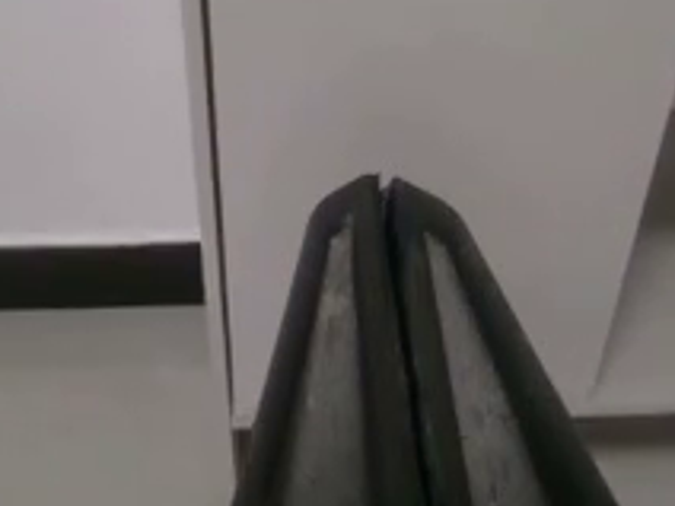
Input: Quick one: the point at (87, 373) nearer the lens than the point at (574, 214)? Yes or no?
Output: no
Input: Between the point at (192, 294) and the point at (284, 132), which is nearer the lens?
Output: the point at (284, 132)
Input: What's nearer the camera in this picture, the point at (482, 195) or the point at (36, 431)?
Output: the point at (482, 195)
